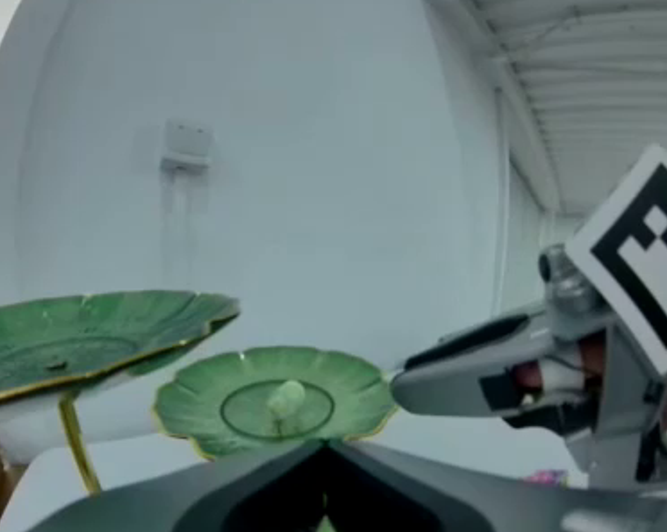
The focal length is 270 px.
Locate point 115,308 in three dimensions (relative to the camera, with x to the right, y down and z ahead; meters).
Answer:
(-0.136, 0.023, 0.139)

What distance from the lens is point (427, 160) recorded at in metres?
1.01

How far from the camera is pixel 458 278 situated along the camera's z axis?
4.136 feet

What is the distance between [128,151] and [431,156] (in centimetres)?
99.9

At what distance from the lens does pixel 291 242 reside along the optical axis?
61.2 centimetres

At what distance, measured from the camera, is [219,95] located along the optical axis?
482 millimetres

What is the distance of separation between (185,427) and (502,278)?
207.7 centimetres

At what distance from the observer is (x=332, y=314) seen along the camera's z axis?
2.308 feet

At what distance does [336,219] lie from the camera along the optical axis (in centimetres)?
70.2

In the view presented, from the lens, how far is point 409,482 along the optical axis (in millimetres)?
61

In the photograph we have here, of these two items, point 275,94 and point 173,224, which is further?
point 275,94

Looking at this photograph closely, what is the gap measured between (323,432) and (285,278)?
45.2 centimetres

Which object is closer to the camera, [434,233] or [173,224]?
[173,224]

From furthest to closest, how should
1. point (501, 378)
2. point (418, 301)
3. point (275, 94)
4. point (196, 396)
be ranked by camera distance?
point (418, 301), point (275, 94), point (196, 396), point (501, 378)

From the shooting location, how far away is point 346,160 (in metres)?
0.72

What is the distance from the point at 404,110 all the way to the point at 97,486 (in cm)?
111.9

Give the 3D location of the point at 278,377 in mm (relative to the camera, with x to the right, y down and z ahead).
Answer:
(-59, 119, 270)
